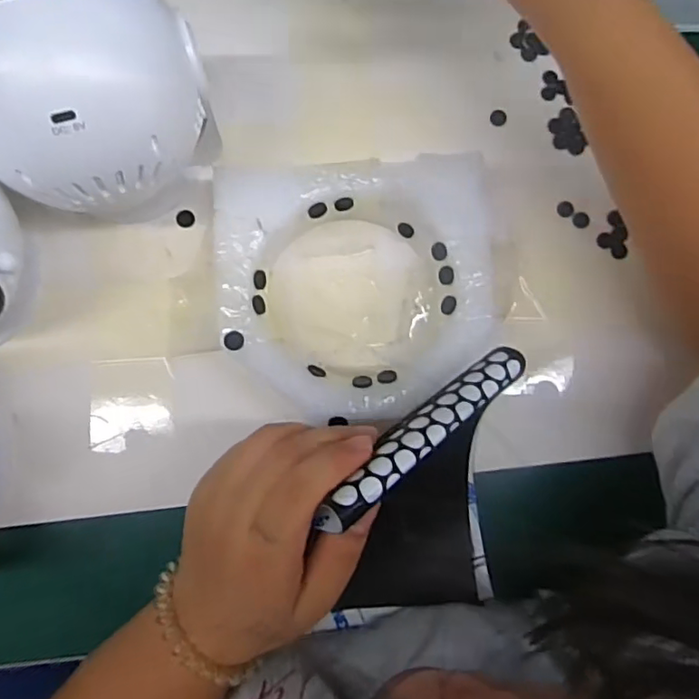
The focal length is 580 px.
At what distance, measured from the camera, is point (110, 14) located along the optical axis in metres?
0.234

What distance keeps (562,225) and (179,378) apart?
0.248 meters

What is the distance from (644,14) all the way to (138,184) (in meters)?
0.229

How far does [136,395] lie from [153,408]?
1.2 cm

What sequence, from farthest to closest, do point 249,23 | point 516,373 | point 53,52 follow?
point 249,23
point 516,373
point 53,52

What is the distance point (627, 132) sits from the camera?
0.272 meters

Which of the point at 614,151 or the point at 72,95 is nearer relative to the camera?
the point at 72,95

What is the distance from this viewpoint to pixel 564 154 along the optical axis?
0.359 meters

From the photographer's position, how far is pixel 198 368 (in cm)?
32.5

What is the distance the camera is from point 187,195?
33.4 cm

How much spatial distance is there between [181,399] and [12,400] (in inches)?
3.56

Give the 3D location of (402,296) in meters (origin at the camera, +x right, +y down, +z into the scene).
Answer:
(0.031, -0.031, 0.342)

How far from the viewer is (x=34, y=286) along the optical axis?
326 millimetres

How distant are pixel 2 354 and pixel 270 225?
163 mm

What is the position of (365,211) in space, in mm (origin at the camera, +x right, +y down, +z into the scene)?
(9, -76, 318)

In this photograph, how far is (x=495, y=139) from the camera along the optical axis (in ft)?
1.171

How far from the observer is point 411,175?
0.312 meters

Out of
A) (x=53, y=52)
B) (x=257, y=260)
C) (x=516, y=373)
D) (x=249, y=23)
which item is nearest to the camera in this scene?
(x=53, y=52)

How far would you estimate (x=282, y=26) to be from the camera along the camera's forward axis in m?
0.342

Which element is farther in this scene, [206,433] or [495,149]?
[495,149]

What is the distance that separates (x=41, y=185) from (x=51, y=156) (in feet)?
0.046

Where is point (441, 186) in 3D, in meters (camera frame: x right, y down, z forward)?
(0.049, -0.088, 0.311)

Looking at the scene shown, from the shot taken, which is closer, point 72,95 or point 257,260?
point 72,95
